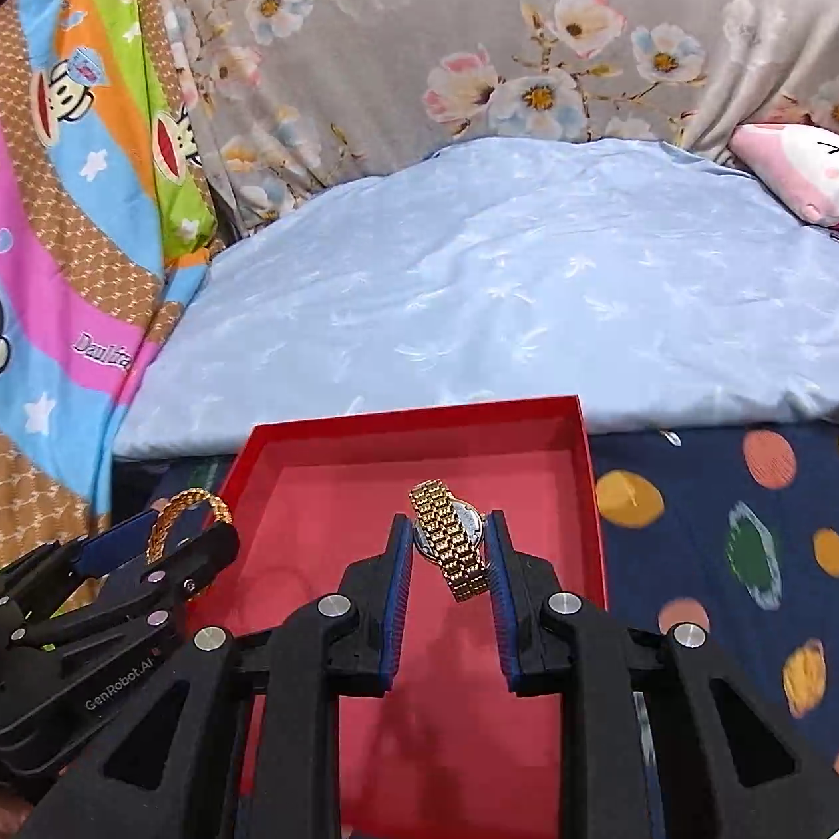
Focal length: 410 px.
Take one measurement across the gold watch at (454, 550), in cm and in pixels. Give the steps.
Physical size ≈ 4.0 cm
Edges: (440, 480), (464, 601)
Size in pixels = √((464 - 440)² + (601 - 480)²) = 123 px
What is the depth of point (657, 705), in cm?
5.6
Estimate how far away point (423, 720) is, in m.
0.173
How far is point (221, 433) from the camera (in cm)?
32.6
